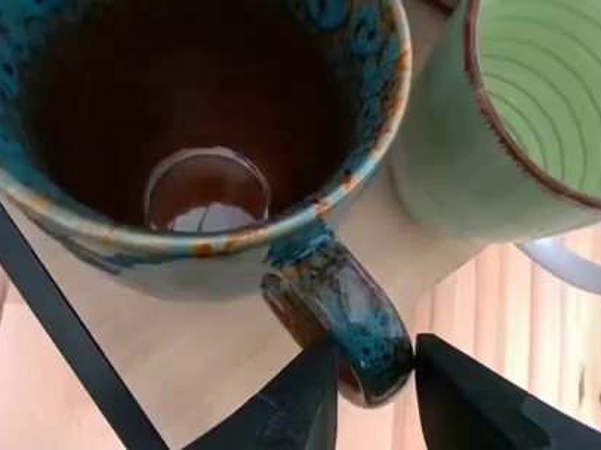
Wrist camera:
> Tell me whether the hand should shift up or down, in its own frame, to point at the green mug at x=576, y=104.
up
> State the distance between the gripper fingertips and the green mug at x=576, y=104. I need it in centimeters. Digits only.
13.8
